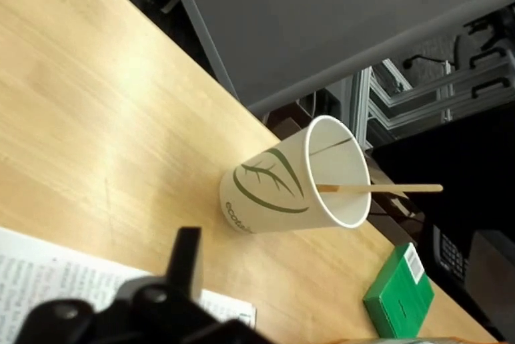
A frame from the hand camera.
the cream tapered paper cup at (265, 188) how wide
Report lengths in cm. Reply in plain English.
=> A gripper closing on the cream tapered paper cup at (265, 188) needs an opening of about 7.4 cm.
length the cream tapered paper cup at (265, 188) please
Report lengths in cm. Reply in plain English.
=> From one end to the other, the cream tapered paper cup at (265, 188) is roughly 12.4 cm.
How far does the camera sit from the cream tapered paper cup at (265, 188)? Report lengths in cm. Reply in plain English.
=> The distance from the camera to the cream tapered paper cup at (265, 188) is 38.1 cm.
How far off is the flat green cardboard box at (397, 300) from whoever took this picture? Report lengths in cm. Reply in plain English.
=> Looking through the camera, the flat green cardboard box at (397, 300) is about 56.7 cm away.
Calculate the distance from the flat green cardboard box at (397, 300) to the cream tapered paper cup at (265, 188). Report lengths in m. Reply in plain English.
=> The distance from the flat green cardboard box at (397, 300) to the cream tapered paper cup at (265, 188) is 0.276 m.
